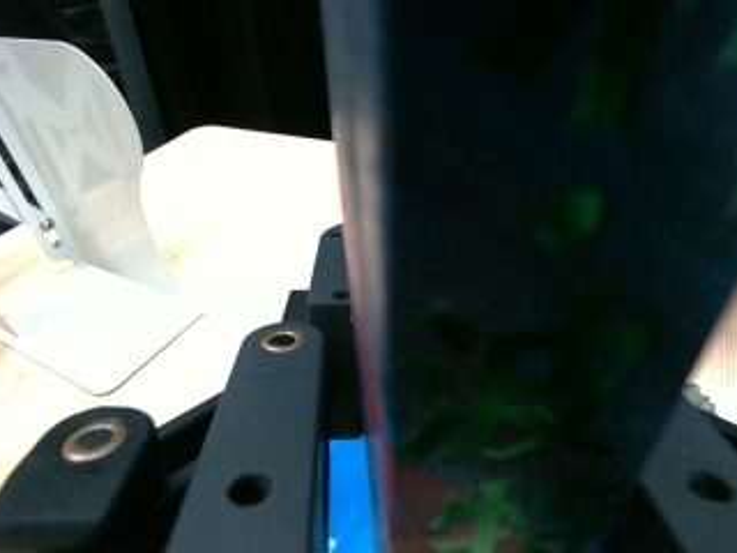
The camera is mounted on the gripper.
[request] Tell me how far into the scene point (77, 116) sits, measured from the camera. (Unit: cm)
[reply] roughly 28.6 cm
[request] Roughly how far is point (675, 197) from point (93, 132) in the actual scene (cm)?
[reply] roughly 32.0 cm
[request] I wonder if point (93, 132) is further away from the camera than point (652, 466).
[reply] yes
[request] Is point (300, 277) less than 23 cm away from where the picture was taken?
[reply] no
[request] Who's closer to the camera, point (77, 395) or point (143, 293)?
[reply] point (77, 395)
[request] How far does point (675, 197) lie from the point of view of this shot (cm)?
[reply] roughly 3.5 cm
